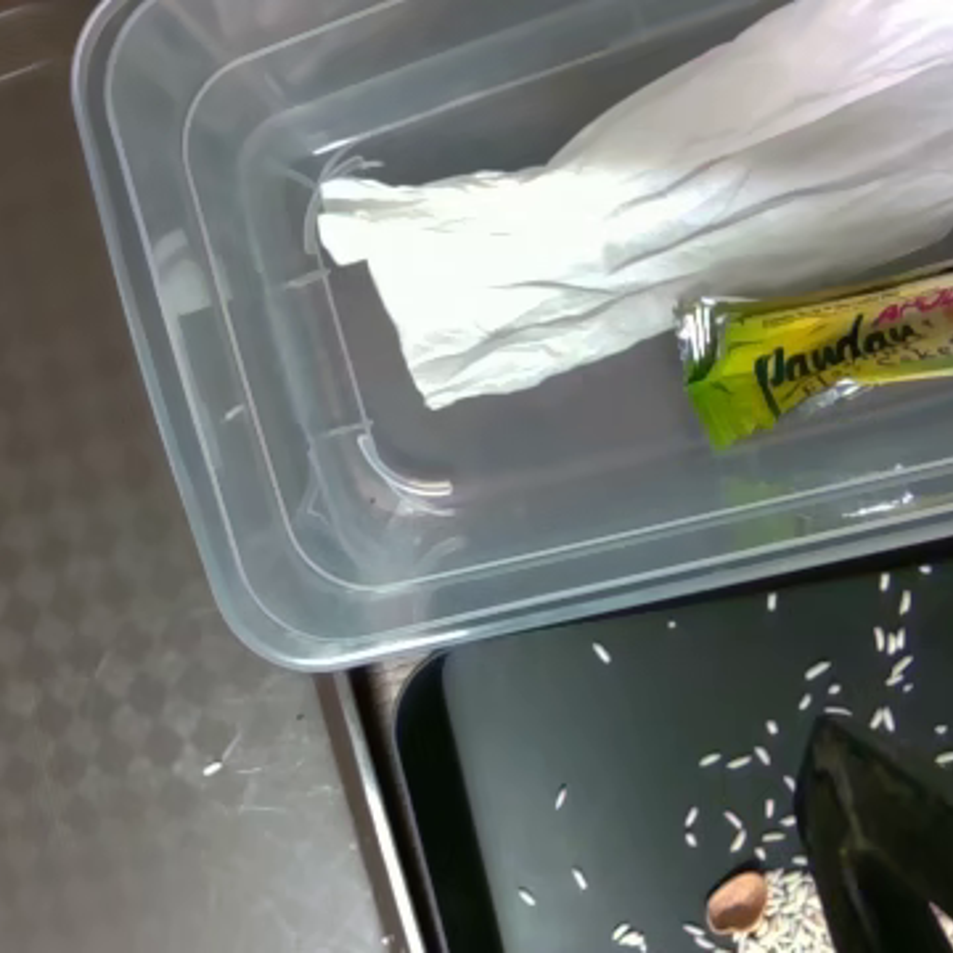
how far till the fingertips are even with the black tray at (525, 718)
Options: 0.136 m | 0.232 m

0.136 m

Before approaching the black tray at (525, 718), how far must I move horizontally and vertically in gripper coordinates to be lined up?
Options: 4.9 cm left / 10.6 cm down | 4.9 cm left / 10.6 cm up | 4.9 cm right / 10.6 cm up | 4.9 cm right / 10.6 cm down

4.9 cm right / 10.6 cm down

